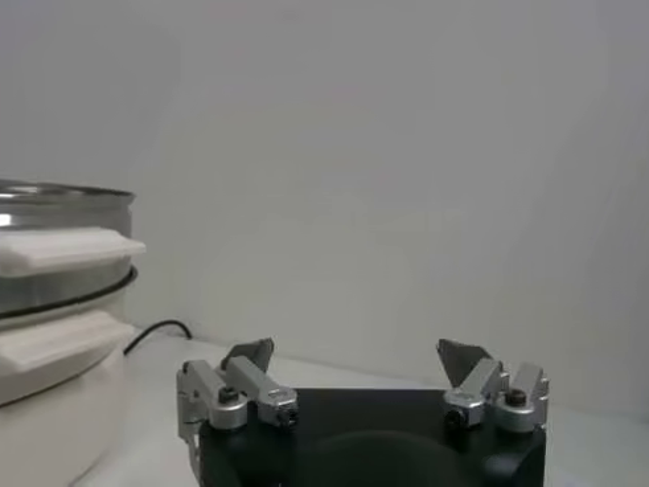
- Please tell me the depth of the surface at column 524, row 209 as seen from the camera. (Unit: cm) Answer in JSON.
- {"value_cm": 50.6}
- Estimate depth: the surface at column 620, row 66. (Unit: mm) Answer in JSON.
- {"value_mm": 461}
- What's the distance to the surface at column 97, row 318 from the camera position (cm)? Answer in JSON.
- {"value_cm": 30.9}
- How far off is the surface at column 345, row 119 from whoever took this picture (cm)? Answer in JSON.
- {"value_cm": 56.0}
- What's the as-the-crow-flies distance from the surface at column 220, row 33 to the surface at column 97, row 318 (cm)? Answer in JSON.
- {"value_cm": 45.6}
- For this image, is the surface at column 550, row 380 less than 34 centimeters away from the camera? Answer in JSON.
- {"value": false}
